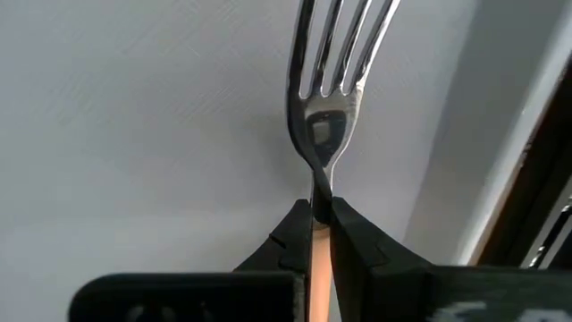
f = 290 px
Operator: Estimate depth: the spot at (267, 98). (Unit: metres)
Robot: 0.098 m
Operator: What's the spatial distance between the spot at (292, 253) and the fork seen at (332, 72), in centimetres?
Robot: 5.6 cm
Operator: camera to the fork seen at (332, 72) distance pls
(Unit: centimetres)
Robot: 9.0 cm
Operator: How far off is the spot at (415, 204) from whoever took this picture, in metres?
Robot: 0.130 m
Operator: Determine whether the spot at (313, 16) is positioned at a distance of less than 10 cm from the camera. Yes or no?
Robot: yes
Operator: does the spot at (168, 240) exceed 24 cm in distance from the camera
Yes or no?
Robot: no
